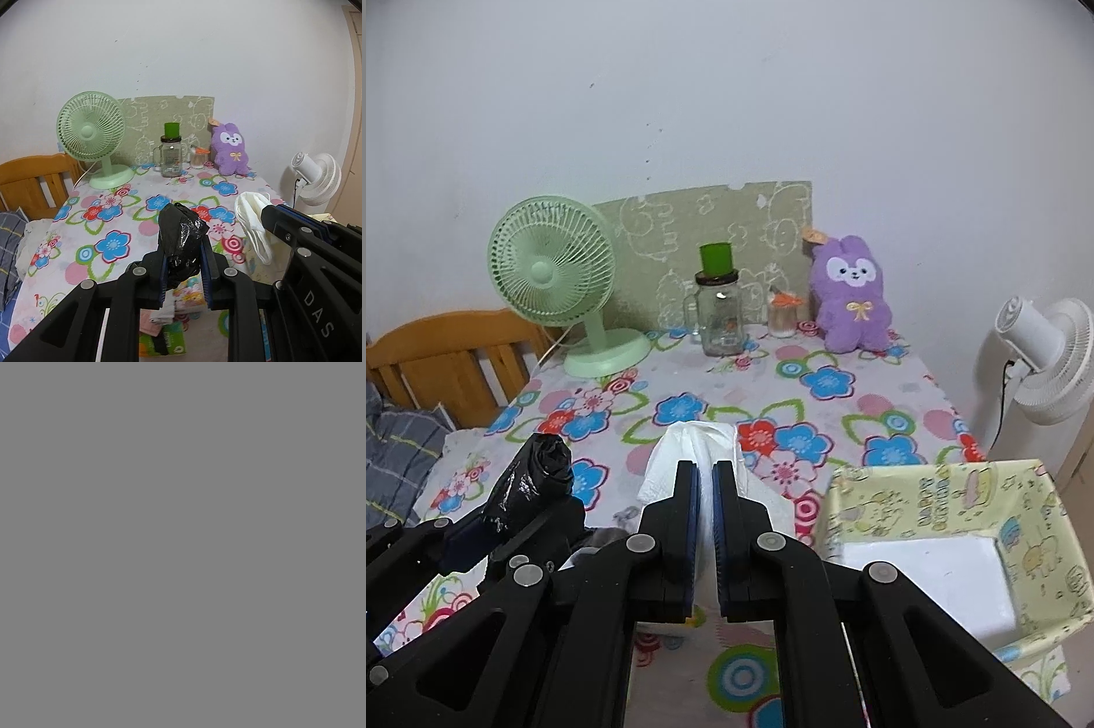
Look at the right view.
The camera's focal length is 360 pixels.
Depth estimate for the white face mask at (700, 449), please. 133 millimetres
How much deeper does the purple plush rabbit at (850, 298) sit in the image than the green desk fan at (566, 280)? 101 millimetres
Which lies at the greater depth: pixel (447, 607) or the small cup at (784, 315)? the small cup at (784, 315)
